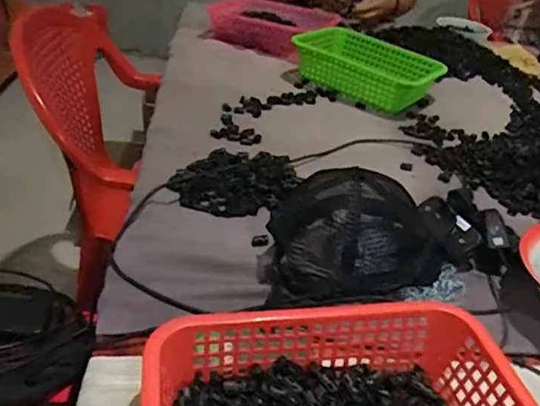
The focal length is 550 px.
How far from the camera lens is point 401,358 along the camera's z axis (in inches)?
20.78

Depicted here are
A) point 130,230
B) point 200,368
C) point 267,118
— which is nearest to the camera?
point 200,368

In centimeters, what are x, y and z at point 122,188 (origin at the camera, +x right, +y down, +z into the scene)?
(-23.1, -2.2, 86.1)

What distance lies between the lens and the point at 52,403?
70.0cm

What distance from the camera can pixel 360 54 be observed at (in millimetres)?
1241

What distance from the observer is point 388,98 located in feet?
3.482

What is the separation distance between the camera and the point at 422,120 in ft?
3.530

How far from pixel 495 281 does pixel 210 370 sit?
39.8 centimetres

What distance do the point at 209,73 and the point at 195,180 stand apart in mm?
363

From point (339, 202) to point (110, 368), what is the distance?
30.8 cm

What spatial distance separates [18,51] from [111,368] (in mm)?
597

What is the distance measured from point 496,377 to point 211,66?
2.637ft

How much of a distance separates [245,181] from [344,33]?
62.0 cm

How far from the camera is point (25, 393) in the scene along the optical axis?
26.92 inches

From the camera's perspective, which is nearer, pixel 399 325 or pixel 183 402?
pixel 183 402

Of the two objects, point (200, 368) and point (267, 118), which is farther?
point (267, 118)

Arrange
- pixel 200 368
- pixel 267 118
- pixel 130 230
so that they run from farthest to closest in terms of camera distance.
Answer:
1. pixel 267 118
2. pixel 130 230
3. pixel 200 368

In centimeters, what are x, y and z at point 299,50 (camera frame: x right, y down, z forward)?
(6.4, -32.5, 117.2)

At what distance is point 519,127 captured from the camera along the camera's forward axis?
1098mm

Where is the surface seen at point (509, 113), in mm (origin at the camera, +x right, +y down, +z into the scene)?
(505, -188, 1157)

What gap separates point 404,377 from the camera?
0.514 m

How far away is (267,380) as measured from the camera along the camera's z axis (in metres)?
0.475

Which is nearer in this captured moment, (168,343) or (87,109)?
(168,343)
